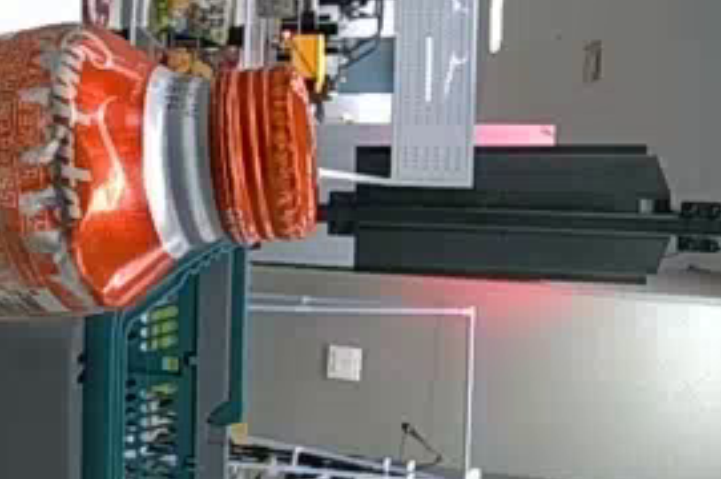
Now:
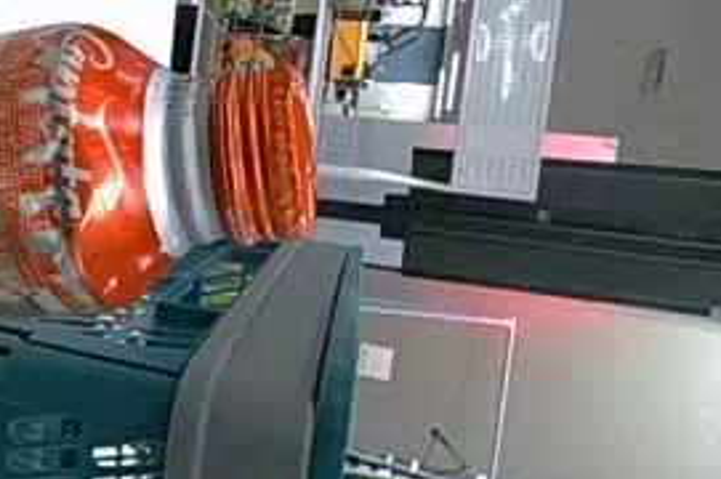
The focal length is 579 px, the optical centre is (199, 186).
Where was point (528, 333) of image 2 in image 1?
[487, 321]
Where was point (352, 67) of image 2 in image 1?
[313, 80]
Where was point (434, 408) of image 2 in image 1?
[405, 403]
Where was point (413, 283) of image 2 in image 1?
[368, 278]
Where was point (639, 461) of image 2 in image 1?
[605, 437]
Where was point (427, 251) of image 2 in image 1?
[376, 244]
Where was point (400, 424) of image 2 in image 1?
[376, 423]
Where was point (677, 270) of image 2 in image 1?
[608, 242]
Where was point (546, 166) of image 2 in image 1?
[479, 153]
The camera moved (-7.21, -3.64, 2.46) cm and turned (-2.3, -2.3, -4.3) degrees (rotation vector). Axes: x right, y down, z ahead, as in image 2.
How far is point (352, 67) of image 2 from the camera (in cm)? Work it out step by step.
Same point in image 1: (313, 80)
Lens distortion: small
With the camera's turn undone = (313, 80) rotated by (2.3, 2.3, 4.3) degrees = (347, 65)
Parallax in x = 347 - 352 = -5 px, too small to triangulate
Depth by eye ≈ 749.0 cm
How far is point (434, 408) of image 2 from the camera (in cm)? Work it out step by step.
Same point in image 1: (405, 403)
Lens distortion: small
With the camera's turn undone = (405, 403) rotated by (2.3, 2.3, 4.3) degrees = (412, 395)
Parallax in x = 412 - 434 = -22 px
Pixels from centre = 412 - 199 = 213 px
Depth = (focal length * move right - pixels from centre * move ahead) / parallax = (579 * (-7.21) - 213 * 2.46) / (-22) = (-4174.59 - 523.98) / (-22) = -4698.57 / (-22) = 213.6 cm
